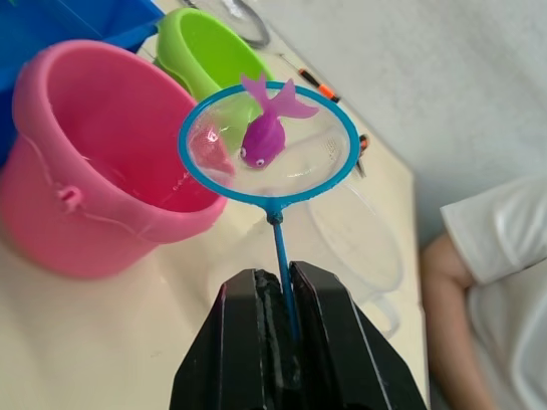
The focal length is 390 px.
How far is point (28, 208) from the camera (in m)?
0.197
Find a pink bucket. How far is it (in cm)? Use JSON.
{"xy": [98, 190], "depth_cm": 16.7}
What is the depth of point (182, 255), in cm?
28.9
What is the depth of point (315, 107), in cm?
17.8
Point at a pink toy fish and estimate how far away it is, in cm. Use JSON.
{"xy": [263, 141], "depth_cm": 16.9}
